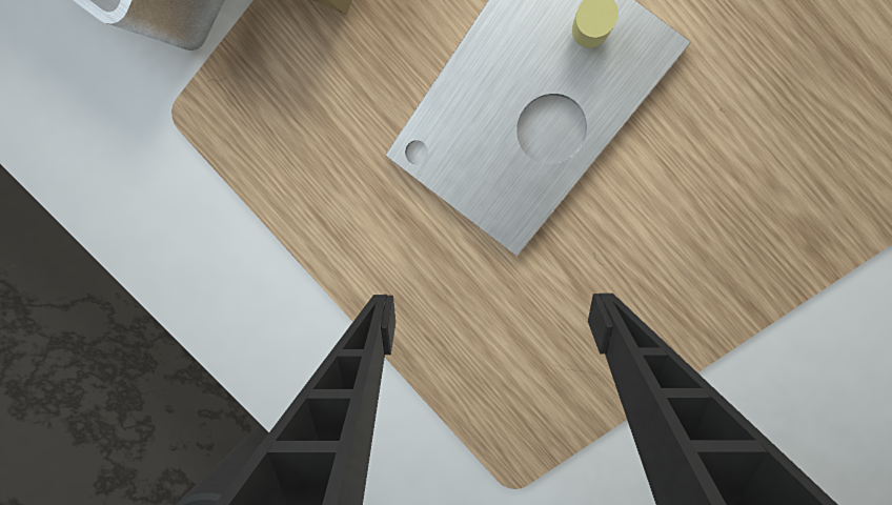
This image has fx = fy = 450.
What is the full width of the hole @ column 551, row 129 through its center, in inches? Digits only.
1.4
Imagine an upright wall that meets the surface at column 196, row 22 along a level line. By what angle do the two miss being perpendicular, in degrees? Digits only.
90
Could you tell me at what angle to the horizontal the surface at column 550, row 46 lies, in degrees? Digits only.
0
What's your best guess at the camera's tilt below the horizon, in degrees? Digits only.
75
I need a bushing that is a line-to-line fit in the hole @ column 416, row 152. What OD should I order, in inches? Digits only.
0.5
